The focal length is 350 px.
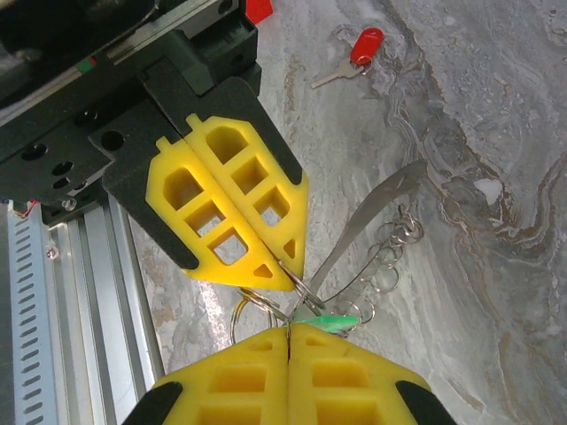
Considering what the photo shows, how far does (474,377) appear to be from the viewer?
0.735ft

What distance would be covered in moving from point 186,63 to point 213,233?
5.1cm

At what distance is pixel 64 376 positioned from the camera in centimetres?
29.1

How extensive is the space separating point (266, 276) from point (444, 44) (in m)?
0.32

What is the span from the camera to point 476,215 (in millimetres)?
261

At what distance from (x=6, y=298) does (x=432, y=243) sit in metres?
0.40

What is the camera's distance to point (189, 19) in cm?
10.7

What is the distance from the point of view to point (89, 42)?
0.09 meters

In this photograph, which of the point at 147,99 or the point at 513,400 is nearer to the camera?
the point at 147,99

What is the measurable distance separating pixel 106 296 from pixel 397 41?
0.37m

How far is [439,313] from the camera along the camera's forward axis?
24.2 cm

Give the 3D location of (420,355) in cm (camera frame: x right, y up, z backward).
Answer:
(9.3, -9.8, -23.6)

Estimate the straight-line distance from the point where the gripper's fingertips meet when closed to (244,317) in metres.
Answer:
0.19

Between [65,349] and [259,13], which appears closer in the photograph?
[65,349]

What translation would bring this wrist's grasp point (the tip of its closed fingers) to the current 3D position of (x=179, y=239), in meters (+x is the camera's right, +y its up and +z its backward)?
(-0.032, 0.027, -0.010)

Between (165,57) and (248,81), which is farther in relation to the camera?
(248,81)

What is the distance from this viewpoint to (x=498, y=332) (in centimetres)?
23.0

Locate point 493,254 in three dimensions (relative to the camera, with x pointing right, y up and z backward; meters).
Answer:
(0.151, -0.030, -0.248)

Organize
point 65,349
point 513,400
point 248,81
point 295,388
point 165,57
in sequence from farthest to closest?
1. point 65,349
2. point 513,400
3. point 248,81
4. point 165,57
5. point 295,388

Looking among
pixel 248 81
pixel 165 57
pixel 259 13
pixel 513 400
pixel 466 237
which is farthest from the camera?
pixel 259 13

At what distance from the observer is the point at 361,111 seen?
317 mm

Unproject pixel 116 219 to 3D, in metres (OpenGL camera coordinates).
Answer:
(-0.166, -0.006, -0.339)

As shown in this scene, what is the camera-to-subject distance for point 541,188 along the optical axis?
25.6cm

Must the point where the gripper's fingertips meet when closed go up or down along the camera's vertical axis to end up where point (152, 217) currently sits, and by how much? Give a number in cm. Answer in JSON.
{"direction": "up", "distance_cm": 3.4}

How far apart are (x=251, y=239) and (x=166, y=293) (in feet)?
0.71

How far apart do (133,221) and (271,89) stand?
18.9 cm

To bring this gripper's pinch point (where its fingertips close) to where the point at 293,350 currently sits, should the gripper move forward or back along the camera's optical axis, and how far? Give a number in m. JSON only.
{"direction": "back", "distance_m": 0.017}
